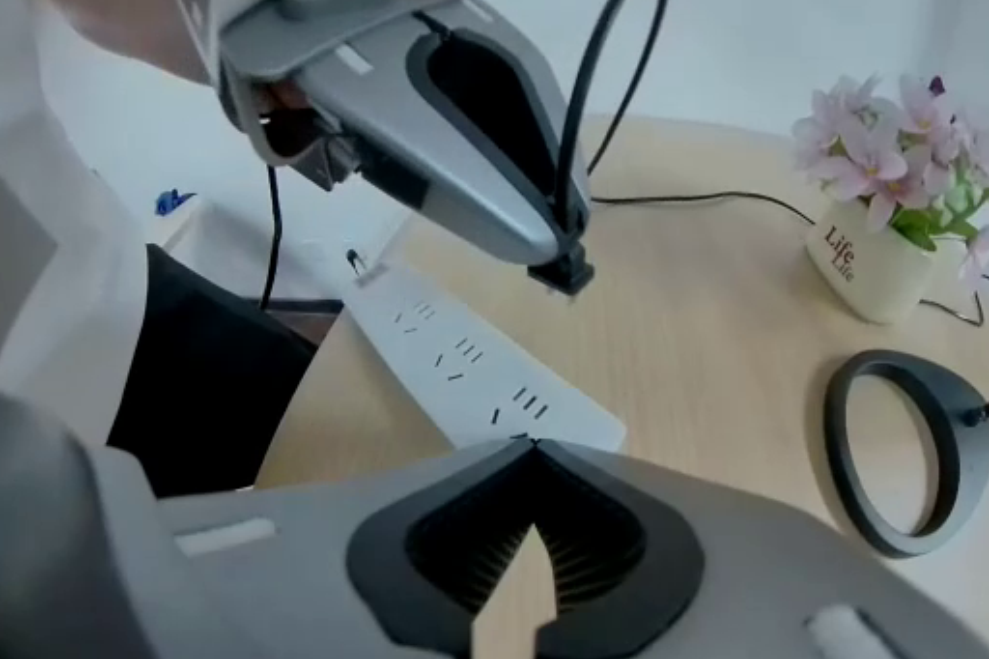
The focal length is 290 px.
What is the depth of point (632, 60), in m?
0.433
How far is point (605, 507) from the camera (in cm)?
6.7
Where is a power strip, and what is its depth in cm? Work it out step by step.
Position in the image: (466, 373)
Opposite edges: (440, 427), (506, 337)
Apparent span = √((506 - 440)² + (427 - 337)²) = 112 px
Actual span ≈ 5.6 cm
Depth = focal length · actual span / apparent span = 290 · 5.6 / 112 = 14.5 cm
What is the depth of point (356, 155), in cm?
8.6
